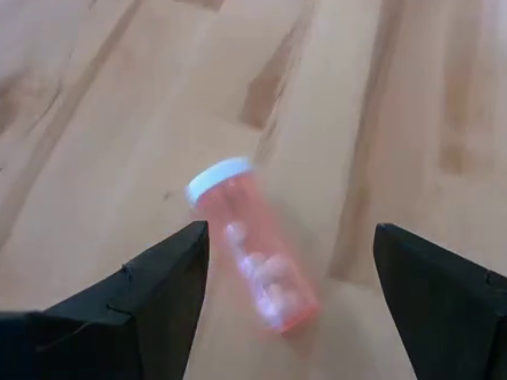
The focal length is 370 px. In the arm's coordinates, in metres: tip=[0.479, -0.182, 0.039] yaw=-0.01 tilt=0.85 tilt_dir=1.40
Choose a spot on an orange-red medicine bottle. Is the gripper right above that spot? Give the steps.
Orange-red medicine bottle: at (257, 258)
Where the gripper would land: (272, 272)
Offset right in the picture ~ -0.006 m
Offset up in the picture ~ 0.005 m
Picture right, in the arm's axes = (cos(yaw), sin(yaw)) = (cos(-0.01), sin(-0.01)) = (1.000, -0.010)
Picture up, in the arm's axes = (-sin(yaw), cos(yaw)) = (0.010, 1.000)
Move = offset right * picture right + offset up * picture up = -0.006 * (1.000, -0.010) + 0.005 * (0.010, 1.000) = (-0.006, 0.005) m
New position = tip + move = (0.479, -0.182) + (-0.006, 0.005) = (0.473, -0.177) m
Length of the move = sqrt((-0.006)**2 + 0.005**2) = 0.008 m
Lined up (within 0.02 m)? 0.008 < 0.02, so yes
